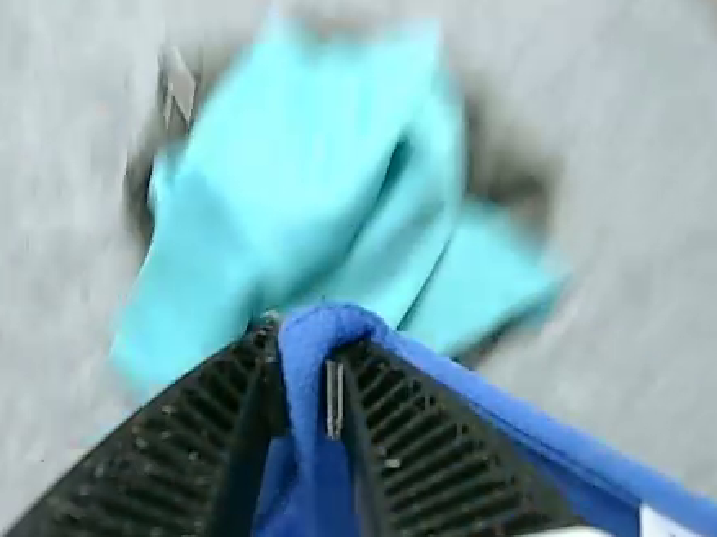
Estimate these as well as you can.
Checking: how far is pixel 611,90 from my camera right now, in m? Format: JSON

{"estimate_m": 0.430}

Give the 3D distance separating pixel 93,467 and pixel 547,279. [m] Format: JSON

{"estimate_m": 0.311}

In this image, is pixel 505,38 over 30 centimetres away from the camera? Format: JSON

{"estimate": true}

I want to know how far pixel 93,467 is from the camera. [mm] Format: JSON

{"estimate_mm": 92}

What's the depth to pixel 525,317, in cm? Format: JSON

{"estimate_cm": 37.3}

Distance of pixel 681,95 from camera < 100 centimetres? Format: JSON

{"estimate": true}

